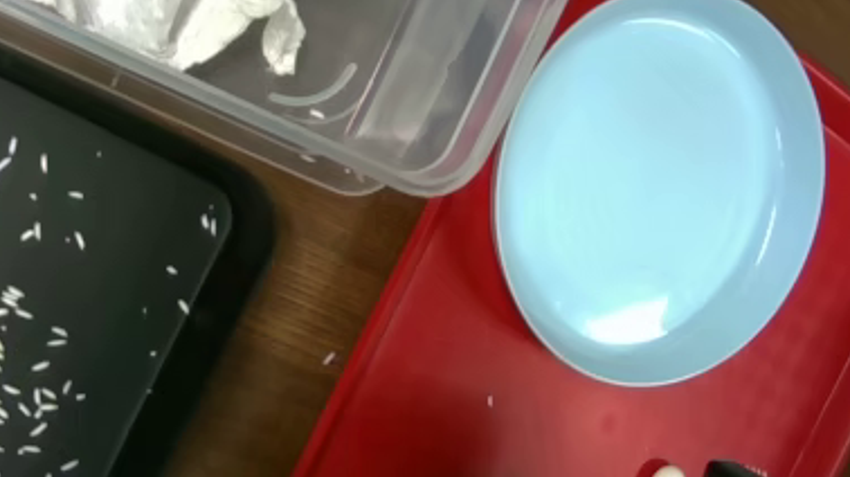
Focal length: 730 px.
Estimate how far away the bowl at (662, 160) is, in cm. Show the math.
Actual size ≈ 18.6 cm
Opposite edges: (570, 366), (749, 7)
Size in pixels = √((749 - 570)² + (366 - 7)²) = 401 px
Depth = focal length · actual size / size in pixels = 730 · 18.6 / 401 = 33.9 cm
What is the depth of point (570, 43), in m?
0.324
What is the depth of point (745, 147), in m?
0.367
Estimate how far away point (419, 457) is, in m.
0.338
